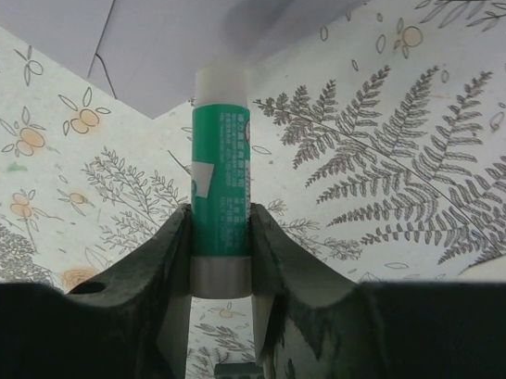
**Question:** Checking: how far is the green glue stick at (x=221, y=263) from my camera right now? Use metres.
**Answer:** Maybe 0.121 metres.

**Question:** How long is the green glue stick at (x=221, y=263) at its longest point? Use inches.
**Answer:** 3.0 inches, roughly.

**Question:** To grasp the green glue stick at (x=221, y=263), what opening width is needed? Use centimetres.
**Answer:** Looks like 1.8 centimetres.

